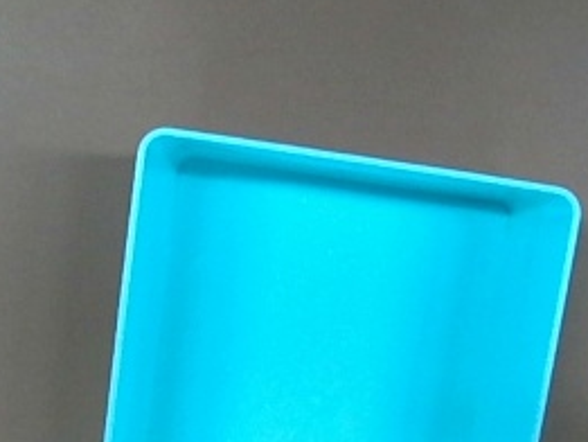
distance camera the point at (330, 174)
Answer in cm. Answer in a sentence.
From the lens, the point at (330, 174) is about 54.8 cm away.
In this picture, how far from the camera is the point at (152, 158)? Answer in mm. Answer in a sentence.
The distance from the camera to the point at (152, 158) is 489 mm.
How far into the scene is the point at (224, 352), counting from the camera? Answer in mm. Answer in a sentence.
The distance from the camera to the point at (224, 352) is 568 mm.
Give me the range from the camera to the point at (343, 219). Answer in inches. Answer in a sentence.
The distance from the camera to the point at (343, 219) is 22.3 in.
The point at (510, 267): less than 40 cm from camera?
no
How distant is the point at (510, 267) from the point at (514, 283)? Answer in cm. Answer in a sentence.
The direct distance between the point at (514, 283) and the point at (510, 267) works out to 1.3 cm.
